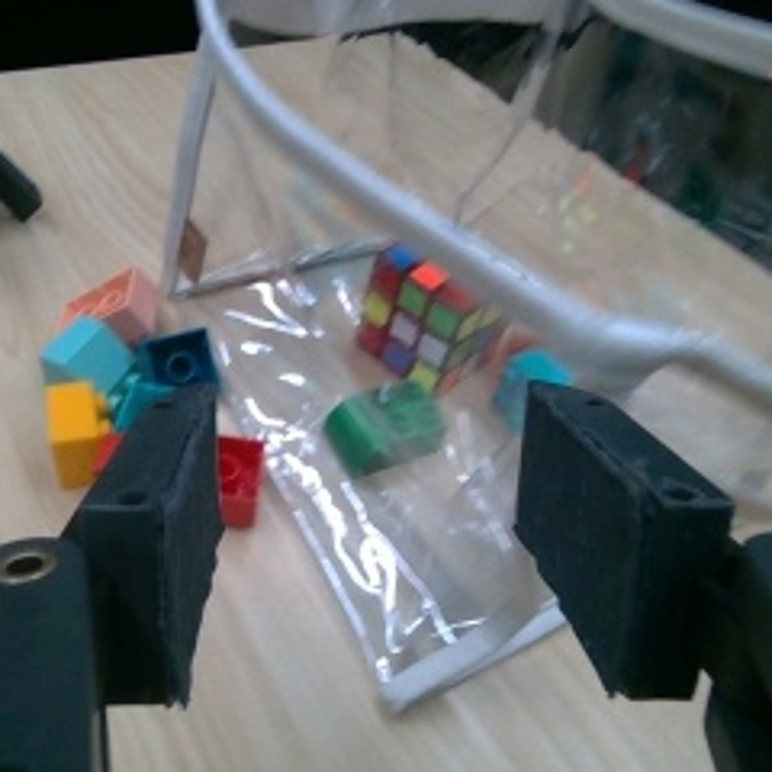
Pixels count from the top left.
Estimate the actual length of the green brick at (387, 426).
1. 238 mm 2. 53 mm 3. 112 mm
Answer: 2
How wide must the gripper open to fit around the green brick at (387, 426)?
1. 35 mm 2. 71 mm 3. 144 mm 4. 291 mm
Answer: 1
What's the camera depth reading for the green brick at (387, 426)?
1. 92 mm 2. 316 mm 3. 170 mm
Answer: 2
Can you tell how far the colour cube at (426, 316) is from the camera?
1. 527 mm 2. 130 mm 3. 207 mm 4. 331 mm
Answer: 4
What is the direct line distance between the colour cube at (426, 316) and the green brick at (387, 426)?
1. 57 mm 2. 32 mm
Answer: 1
